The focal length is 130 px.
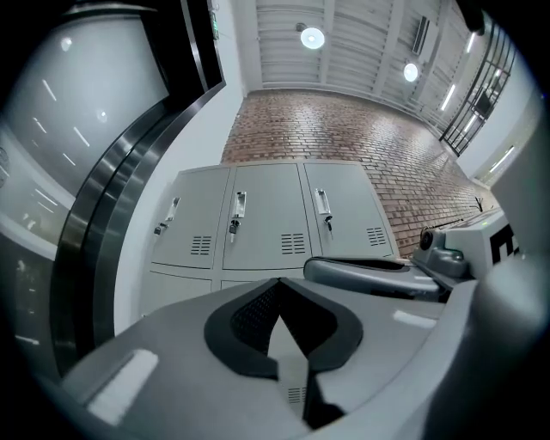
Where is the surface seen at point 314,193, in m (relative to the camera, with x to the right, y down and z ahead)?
(0.141, -0.092, 0.460)

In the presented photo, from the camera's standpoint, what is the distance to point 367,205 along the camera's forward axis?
0.432 meters

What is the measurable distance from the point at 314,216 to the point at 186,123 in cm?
89.7

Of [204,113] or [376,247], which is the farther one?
[204,113]

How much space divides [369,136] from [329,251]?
2011mm

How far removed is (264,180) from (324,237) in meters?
0.304

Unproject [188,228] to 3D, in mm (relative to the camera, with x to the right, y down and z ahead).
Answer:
(-306, 33, 406)

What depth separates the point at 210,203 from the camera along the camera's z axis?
0.453 metres

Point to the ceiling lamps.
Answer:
(312,37)

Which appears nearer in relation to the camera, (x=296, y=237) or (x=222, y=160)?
(x=296, y=237)

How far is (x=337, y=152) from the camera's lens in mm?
1210

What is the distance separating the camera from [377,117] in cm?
182.7

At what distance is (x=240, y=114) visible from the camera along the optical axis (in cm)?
169.8

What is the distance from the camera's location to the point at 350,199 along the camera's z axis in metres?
0.446

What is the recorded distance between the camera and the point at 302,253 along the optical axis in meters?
0.364

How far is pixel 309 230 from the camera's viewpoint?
39.5cm

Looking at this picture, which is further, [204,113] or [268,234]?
[204,113]

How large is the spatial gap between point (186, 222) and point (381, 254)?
687mm
